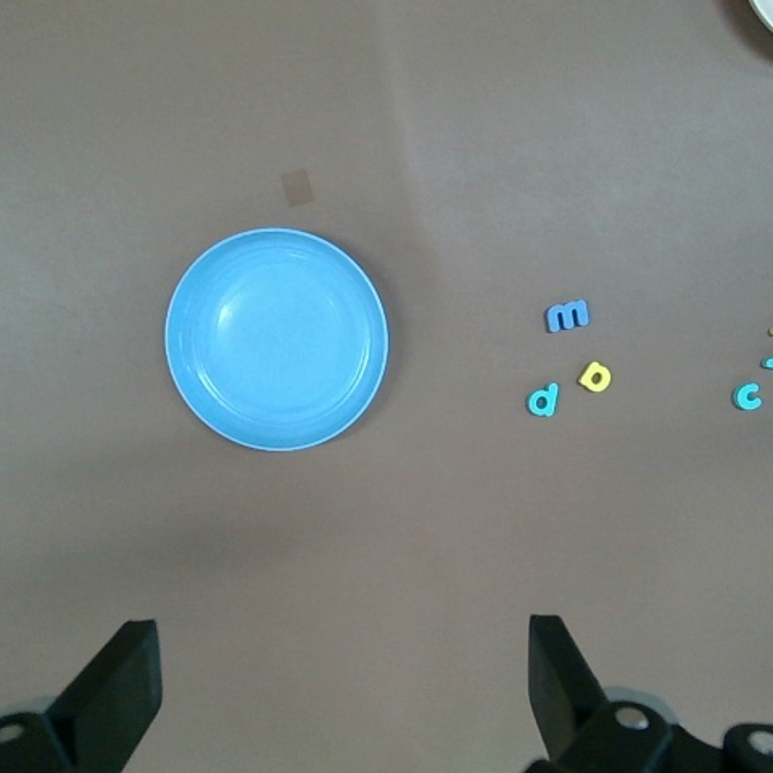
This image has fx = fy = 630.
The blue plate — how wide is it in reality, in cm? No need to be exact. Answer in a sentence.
I'd estimate 20 cm.
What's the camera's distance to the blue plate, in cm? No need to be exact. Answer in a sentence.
That's 57 cm.
